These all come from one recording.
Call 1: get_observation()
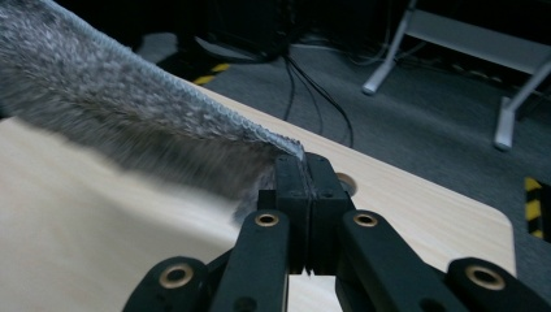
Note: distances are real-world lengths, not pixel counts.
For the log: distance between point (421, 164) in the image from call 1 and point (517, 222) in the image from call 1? The segment joining point (421, 164) in the image from call 1 and point (517, 222) in the image from call 1 has a length of 1.5 feet.
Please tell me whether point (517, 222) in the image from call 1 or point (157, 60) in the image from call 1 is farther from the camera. Comparing point (157, 60) in the image from call 1 and point (517, 222) in the image from call 1, the more distant object is point (157, 60) in the image from call 1.
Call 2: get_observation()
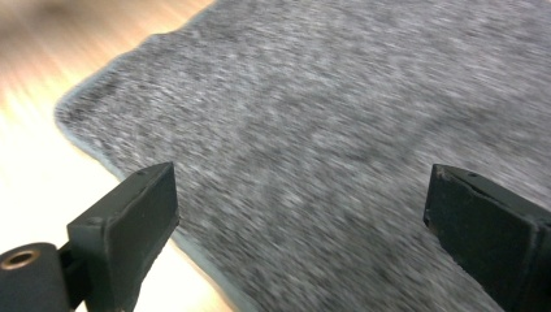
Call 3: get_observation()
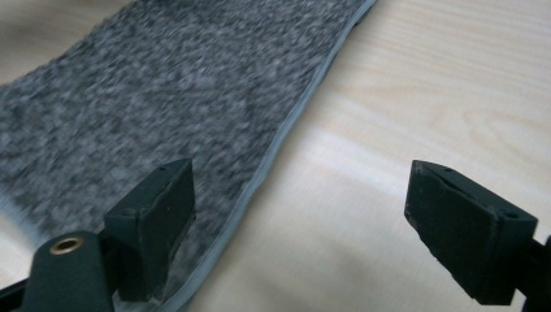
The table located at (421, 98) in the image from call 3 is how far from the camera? The estimated depth of the table located at (421, 98) in the image from call 3 from the camera is 0.6 feet.
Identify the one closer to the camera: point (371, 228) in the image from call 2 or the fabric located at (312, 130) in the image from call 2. Point (371, 228) in the image from call 2 and the fabric located at (312, 130) in the image from call 2 differ in depth, and the closer of them is point (371, 228) in the image from call 2.
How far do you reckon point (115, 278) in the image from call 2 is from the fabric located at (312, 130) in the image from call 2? Straight-line distance, point (115, 278) in the image from call 2 to the fabric located at (312, 130) in the image from call 2: 0.4 feet.
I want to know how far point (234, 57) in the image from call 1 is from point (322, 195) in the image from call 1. The actual distance between point (234, 57) in the image from call 1 and point (322, 195) in the image from call 1 is close to 6.5 feet.
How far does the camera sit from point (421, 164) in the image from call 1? The camera sees point (421, 164) in the image from call 1 at a depth of 4.7 feet.
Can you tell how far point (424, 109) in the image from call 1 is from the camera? Relative to the camera, point (424, 109) in the image from call 1 sits at a depth of 5.6 feet.
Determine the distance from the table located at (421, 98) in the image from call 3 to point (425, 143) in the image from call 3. The 3D distance between the table located at (421, 98) in the image from call 3 and point (425, 143) in the image from call 3 comes to 0.1 feet.
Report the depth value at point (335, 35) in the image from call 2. The camera is separated from point (335, 35) in the image from call 2 by 0.6 feet.
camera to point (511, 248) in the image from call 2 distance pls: The distance between the camera and point (511, 248) in the image from call 2 comes out to 0.2 feet.
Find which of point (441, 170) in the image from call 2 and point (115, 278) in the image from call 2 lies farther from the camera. Comparing point (115, 278) in the image from call 2 and point (441, 170) in the image from call 2, the more distant object is point (441, 170) in the image from call 2.
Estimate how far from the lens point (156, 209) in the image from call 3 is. The distance between the lens and point (156, 209) in the image from call 3 is 0.2 feet.
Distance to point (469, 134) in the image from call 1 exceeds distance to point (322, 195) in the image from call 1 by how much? The camera's distance to point (469, 134) in the image from call 1 is greater than its distance to point (322, 195) in the image from call 1 by 5.0 feet.
